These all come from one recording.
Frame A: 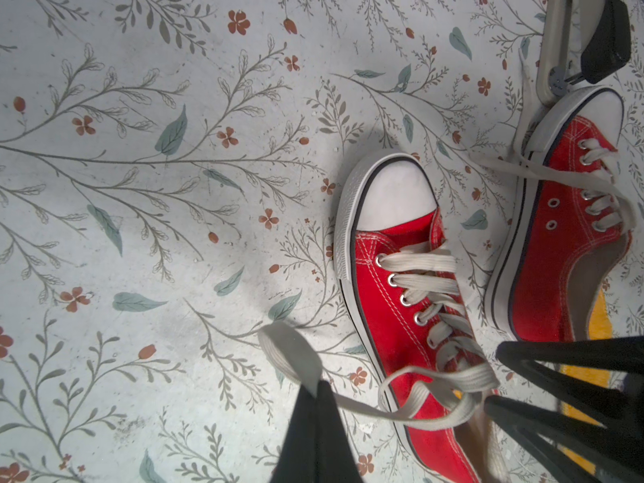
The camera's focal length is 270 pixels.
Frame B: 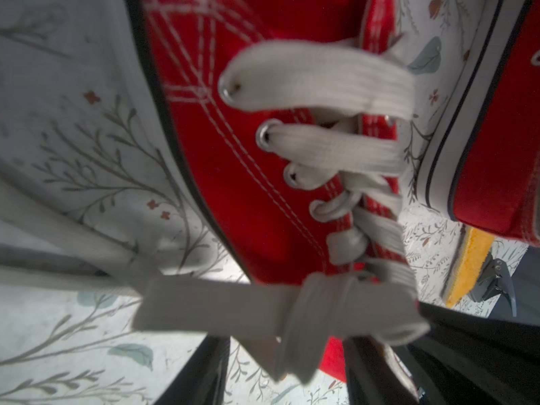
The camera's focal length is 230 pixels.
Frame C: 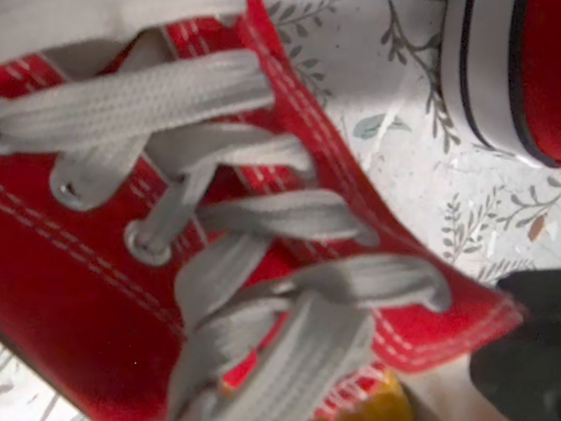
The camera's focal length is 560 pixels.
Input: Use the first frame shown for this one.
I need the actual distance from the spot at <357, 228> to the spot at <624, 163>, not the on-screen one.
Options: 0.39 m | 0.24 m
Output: 0.39 m
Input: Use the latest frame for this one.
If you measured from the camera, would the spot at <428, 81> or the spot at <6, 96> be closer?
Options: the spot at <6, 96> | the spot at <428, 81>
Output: the spot at <6, 96>
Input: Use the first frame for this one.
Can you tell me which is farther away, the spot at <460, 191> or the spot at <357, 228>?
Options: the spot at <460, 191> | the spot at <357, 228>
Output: the spot at <460, 191>
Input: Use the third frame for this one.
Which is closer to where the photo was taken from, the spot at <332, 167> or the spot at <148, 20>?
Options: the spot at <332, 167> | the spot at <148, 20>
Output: the spot at <148, 20>
